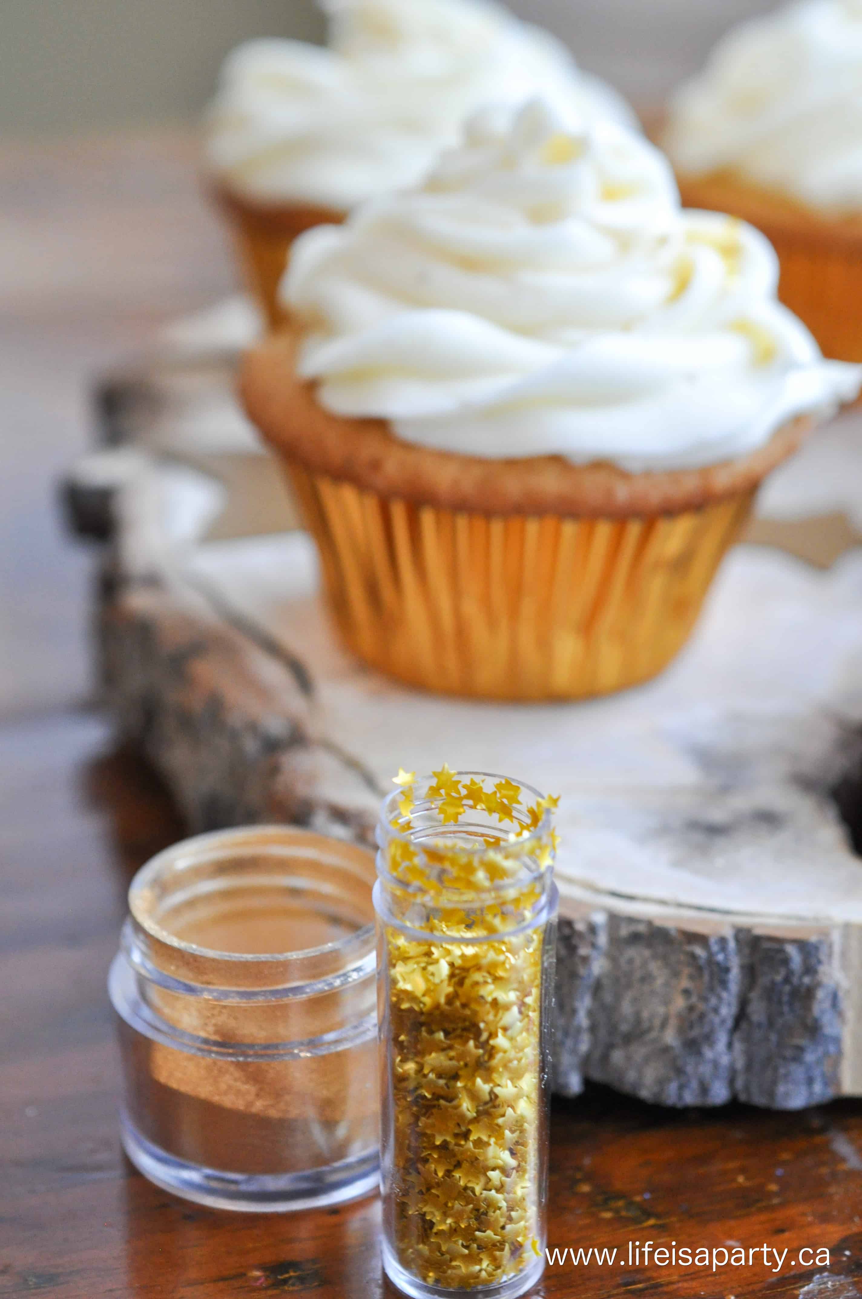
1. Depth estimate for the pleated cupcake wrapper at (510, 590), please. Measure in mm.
322
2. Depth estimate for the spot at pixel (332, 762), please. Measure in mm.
310
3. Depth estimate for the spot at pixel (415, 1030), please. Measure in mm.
246
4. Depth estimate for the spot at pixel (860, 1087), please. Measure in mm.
281
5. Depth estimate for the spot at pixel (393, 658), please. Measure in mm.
333
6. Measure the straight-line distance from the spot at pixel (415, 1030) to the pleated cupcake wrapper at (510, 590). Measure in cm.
9.1
